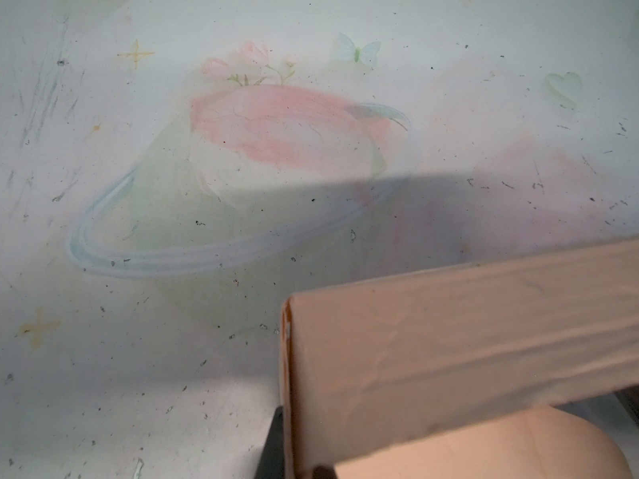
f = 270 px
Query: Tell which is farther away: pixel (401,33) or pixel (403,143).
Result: pixel (401,33)
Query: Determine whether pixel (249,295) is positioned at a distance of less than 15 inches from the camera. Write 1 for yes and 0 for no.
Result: 1
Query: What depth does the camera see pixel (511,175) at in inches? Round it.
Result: 10
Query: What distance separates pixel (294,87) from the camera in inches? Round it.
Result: 10
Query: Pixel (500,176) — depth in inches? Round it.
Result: 10
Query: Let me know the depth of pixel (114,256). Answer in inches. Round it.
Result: 7
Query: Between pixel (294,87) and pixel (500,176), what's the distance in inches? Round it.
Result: 7
